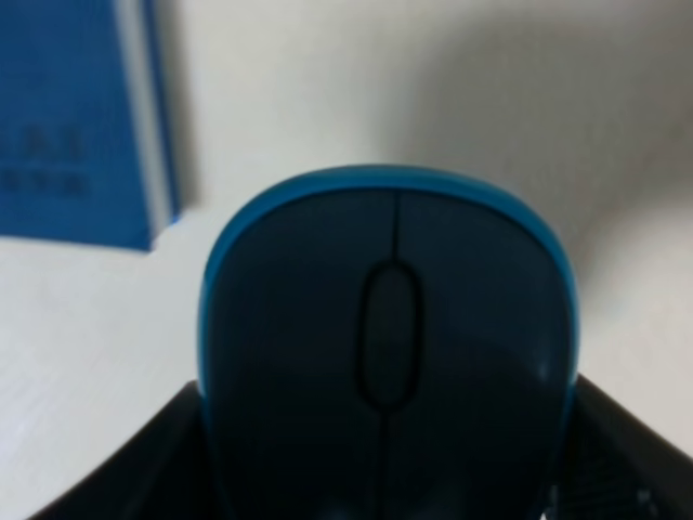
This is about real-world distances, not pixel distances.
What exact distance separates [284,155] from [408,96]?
0.04 meters

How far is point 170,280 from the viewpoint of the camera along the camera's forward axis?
20.1 cm

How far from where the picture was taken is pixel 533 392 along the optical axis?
97mm

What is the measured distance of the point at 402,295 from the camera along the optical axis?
0.10m

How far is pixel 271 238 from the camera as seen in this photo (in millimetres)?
97

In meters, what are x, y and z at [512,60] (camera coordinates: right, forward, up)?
(0.040, 0.160, 0.047)

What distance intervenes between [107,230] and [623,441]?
0.466 ft

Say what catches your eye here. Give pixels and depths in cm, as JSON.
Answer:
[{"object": "blue notebook", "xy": [70, 120], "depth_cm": 16.7}, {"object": "mouse", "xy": [390, 347], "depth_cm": 9.7}]

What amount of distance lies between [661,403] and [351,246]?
6.01 inches

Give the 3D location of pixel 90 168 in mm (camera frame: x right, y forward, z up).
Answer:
(-66, 173, 23)

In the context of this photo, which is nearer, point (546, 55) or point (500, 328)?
point (500, 328)

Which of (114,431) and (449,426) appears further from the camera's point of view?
(114,431)

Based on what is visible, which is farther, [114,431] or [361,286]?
[114,431]

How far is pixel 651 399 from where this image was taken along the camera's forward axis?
205 mm

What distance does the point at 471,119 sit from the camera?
168 mm

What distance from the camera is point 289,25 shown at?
0.16 meters

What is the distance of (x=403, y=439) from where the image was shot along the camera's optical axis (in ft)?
0.32

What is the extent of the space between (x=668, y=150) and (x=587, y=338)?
0.06m
